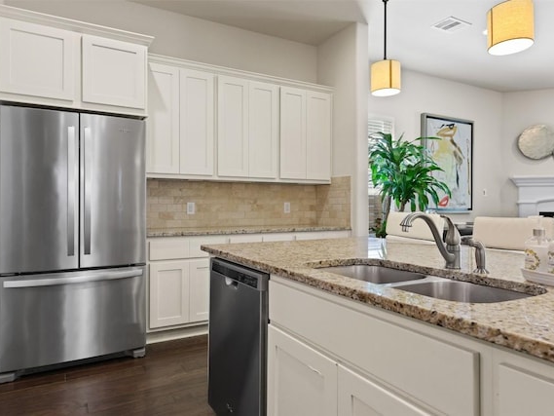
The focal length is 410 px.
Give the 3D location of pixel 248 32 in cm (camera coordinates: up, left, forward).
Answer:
(188, 30, 440)

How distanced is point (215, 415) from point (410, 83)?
4926 millimetres

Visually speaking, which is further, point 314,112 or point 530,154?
point 530,154

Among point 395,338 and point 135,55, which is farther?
point 135,55

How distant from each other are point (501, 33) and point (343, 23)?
208cm

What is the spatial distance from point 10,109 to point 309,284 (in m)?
2.41

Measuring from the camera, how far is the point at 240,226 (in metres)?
4.30

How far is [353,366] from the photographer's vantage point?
1.13m

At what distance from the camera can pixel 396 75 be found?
141 inches

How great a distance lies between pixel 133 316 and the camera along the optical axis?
3.06 metres

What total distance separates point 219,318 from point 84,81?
2.06 meters

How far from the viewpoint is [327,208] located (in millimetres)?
4609

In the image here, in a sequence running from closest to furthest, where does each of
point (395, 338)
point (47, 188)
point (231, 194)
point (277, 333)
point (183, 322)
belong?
point (395, 338)
point (277, 333)
point (47, 188)
point (183, 322)
point (231, 194)

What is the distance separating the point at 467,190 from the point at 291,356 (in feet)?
18.1

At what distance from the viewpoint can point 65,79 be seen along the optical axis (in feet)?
9.58

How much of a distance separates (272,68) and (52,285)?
3.08m

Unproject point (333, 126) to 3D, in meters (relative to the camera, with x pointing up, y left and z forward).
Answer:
(0.91, -0.63, 4.51)

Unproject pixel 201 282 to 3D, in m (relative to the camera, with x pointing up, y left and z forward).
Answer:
(-0.63, 0.65, 3.51)

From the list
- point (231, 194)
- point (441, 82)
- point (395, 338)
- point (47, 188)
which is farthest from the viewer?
point (441, 82)

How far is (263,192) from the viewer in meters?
4.47

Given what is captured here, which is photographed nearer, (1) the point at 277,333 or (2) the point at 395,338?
(2) the point at 395,338

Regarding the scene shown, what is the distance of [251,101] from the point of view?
404cm

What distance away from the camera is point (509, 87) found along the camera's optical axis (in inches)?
249
